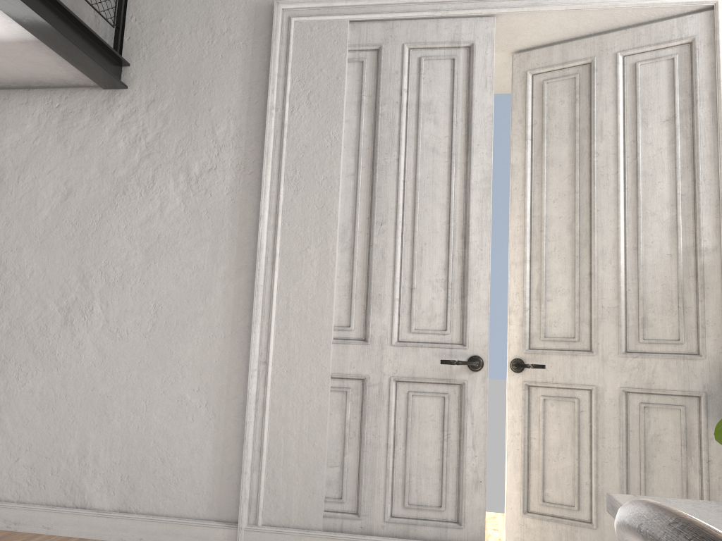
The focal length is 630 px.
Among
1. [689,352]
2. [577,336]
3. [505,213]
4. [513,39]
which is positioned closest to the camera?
[689,352]

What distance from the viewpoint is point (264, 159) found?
131 inches

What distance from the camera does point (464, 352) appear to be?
3097 millimetres

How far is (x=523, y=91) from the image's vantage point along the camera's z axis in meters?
3.61

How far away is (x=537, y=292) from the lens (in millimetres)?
3427

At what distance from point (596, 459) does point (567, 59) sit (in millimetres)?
2164

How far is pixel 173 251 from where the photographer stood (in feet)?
11.1

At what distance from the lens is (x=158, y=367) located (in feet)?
10.9

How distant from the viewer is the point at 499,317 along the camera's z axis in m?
43.3

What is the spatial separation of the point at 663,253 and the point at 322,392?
6.05 ft

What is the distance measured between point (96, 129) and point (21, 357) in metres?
1.34

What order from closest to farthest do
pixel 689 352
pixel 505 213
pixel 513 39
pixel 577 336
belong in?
pixel 689 352
pixel 577 336
pixel 513 39
pixel 505 213

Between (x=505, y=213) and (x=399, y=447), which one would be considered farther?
(x=505, y=213)

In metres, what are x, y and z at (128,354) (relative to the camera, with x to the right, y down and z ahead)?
(-1.24, 0.42, 3.35)

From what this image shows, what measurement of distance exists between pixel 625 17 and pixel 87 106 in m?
3.00

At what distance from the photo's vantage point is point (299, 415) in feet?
10.4

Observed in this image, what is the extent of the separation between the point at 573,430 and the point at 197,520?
1975 millimetres

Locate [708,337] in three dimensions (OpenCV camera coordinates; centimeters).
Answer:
(164, 29, 295)

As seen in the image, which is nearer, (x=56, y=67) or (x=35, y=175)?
(x=56, y=67)

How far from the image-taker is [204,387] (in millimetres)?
3258

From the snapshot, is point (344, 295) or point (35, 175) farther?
point (35, 175)

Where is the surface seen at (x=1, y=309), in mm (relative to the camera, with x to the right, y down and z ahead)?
(-2014, 189, 3505)

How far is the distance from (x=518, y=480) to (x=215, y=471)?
1.59m
